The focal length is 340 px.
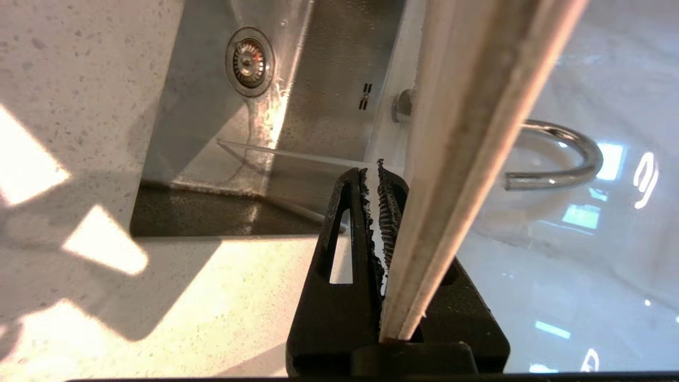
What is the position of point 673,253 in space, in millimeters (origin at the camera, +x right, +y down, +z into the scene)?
(490, 89, 490)

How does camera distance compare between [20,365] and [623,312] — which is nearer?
[20,365]

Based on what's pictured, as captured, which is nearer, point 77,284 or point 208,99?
point 77,284

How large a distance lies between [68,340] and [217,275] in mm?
133

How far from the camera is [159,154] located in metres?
0.496

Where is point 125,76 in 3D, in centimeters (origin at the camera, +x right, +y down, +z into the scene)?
(-15.0, -8.1, 23.6)

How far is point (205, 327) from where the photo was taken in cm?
35.8

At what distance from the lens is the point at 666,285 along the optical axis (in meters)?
0.493

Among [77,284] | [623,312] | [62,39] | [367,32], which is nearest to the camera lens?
[62,39]

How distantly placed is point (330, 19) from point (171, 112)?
360 millimetres

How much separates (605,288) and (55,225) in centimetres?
69.2

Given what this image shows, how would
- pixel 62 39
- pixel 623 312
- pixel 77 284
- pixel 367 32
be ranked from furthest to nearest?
pixel 367 32 > pixel 623 312 > pixel 77 284 > pixel 62 39

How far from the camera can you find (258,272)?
16.26 inches

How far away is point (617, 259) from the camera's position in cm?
52.2

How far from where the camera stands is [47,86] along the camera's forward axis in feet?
0.663

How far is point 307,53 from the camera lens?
68.0 cm

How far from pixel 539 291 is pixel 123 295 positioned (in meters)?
0.600

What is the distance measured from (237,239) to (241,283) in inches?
2.16

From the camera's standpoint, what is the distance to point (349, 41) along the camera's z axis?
0.648 meters

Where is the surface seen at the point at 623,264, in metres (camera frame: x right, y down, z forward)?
(0.439, 0.112, 0.519)

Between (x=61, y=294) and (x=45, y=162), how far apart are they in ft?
0.311

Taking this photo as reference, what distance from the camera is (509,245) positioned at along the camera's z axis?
1.950 ft
